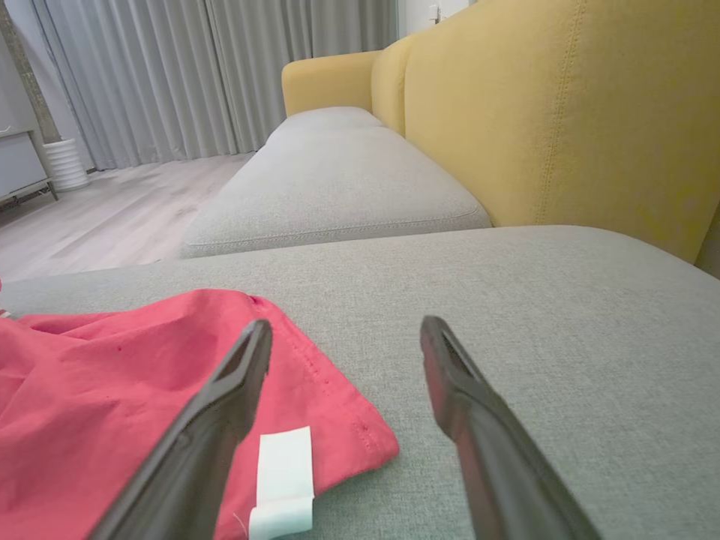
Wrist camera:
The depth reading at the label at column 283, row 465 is 15.8 centimetres.
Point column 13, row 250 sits 169.5 centimetres from the camera.
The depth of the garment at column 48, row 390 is 18.1 centimetres.
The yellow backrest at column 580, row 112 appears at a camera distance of 50.5 centimetres.
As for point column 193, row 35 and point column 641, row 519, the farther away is point column 193, row 35.
